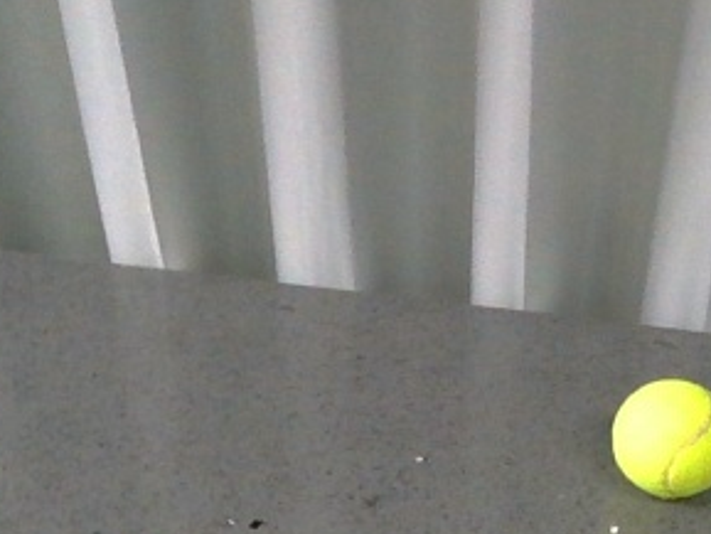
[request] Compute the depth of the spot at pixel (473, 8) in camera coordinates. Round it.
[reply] around 0.67 m
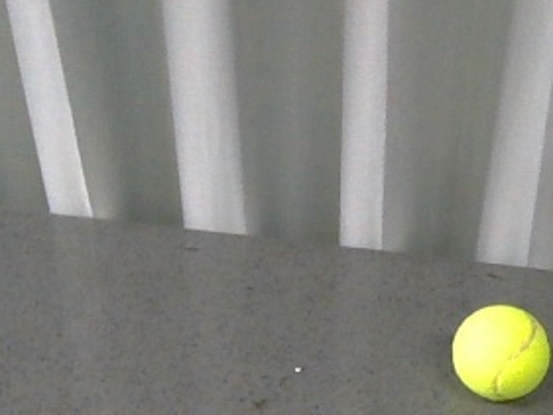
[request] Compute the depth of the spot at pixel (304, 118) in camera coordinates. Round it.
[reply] around 0.72 m
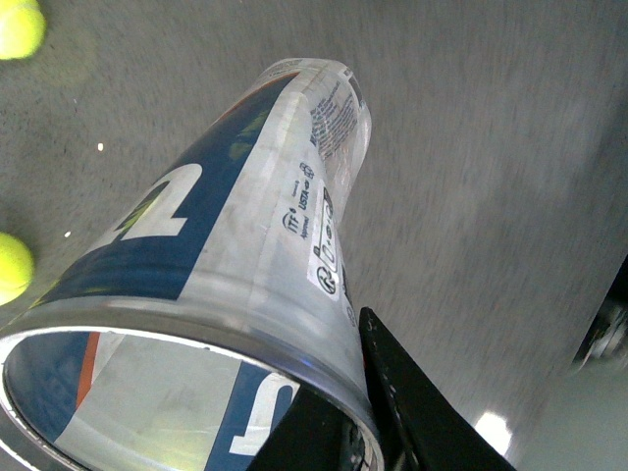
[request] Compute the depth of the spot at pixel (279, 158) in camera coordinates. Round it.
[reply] around 0.09 m
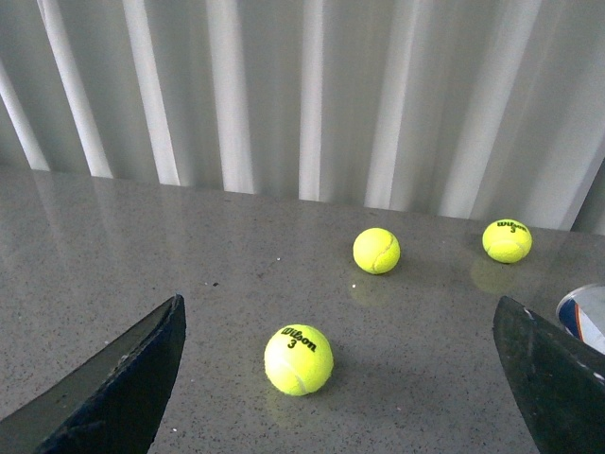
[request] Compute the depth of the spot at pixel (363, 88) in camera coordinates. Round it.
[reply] around 0.63 m
